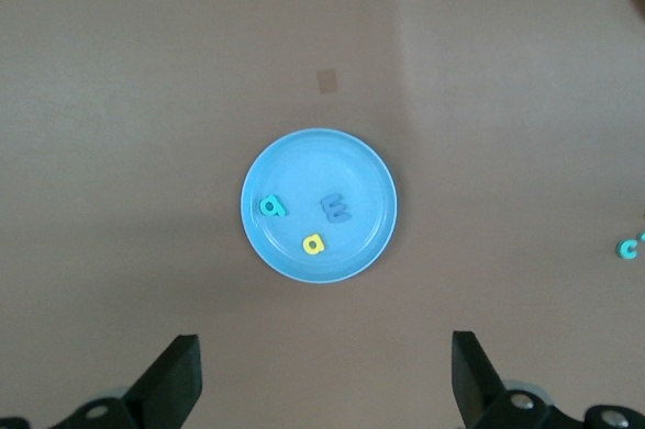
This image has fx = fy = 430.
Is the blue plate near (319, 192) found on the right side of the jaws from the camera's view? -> no
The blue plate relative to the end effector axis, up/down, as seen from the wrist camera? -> up 12 mm
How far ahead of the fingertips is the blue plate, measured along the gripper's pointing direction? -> 395 mm
